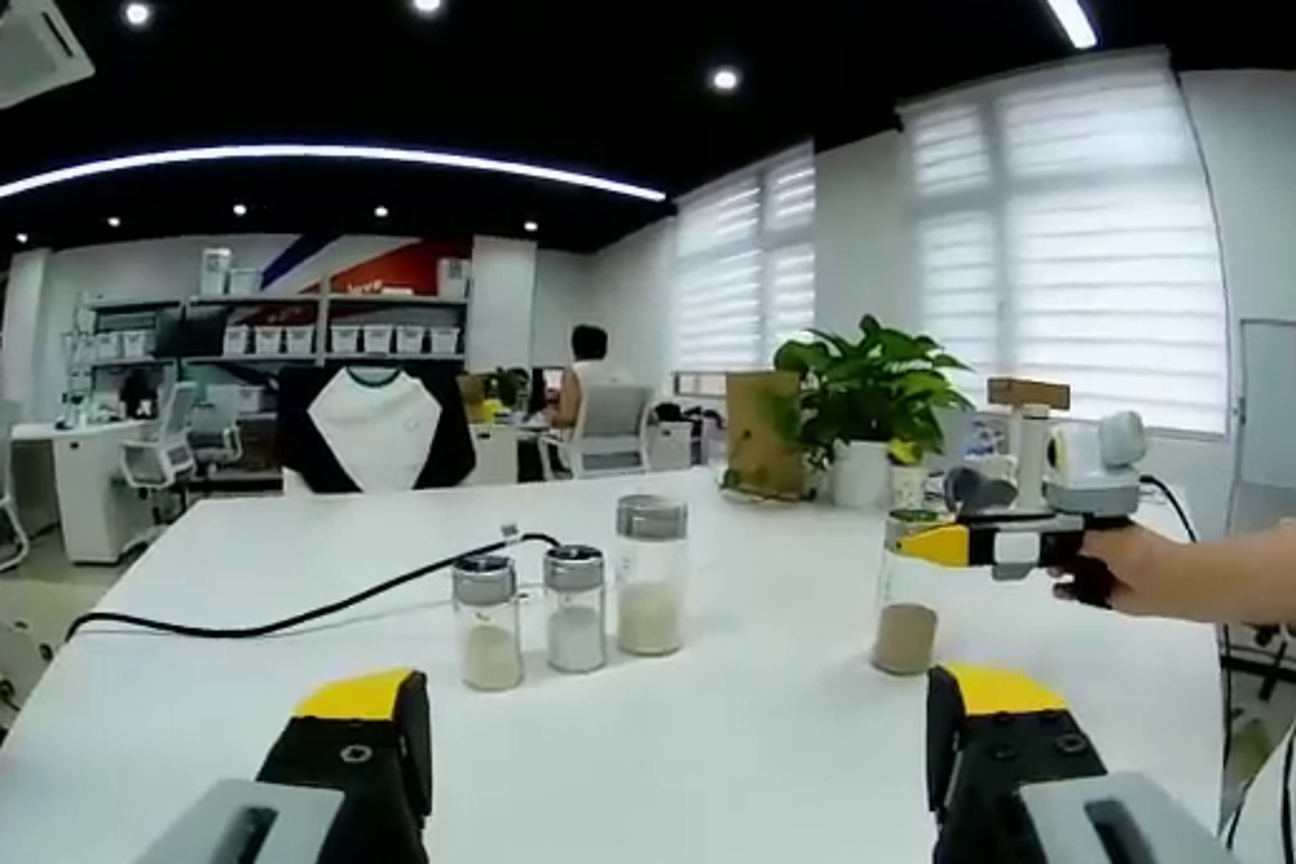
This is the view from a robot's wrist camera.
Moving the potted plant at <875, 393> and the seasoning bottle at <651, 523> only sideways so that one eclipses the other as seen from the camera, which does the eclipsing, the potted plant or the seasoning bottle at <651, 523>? the seasoning bottle
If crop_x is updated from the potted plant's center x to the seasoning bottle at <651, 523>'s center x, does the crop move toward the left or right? left
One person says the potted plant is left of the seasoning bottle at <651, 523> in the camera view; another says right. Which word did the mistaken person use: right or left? left
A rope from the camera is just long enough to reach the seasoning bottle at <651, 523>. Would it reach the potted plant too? no
